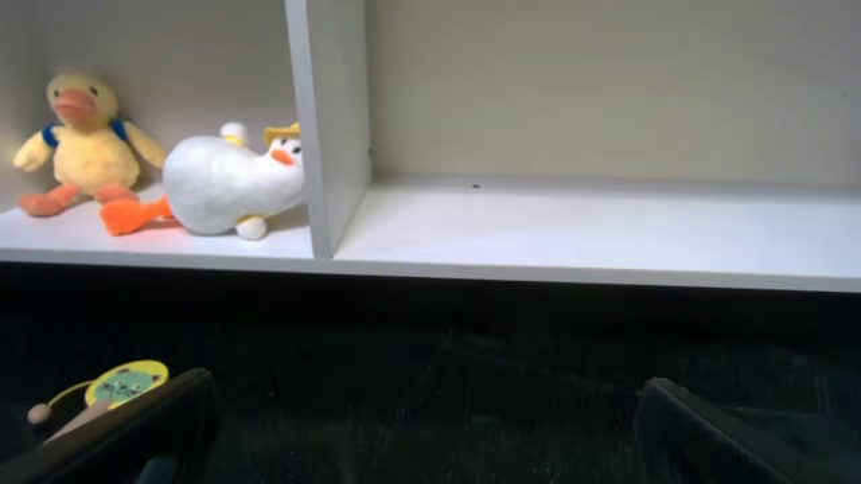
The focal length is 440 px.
How far must you still advance to be level with the white duck plush at x=230, y=182?
1. 0.247 m
2. 0.113 m
Answer:
1
sideways + vertical offset from gripper axis to the divider at x=330, y=121
1. 0.076 m to the left; 0.002 m up
2. 0.076 m to the right; 0.002 m up
Answer:
1
Quick one: fingertip distance to the yellow duck plush at x=82, y=128?
1. 0.444 m
2. 0.754 m
3. 1.281 m
Answer:
1
how far left-right is the white duck plush at x=230, y=182 relative to the hand
1. 0.158 m to the left
2. 0.158 m to the right
Answer:
1
How much more forward travel do the fingers need to be level with the divider at x=330, y=121?
1. 0.113 m
2. 0.168 m
3. 0.249 m
Answer:
3
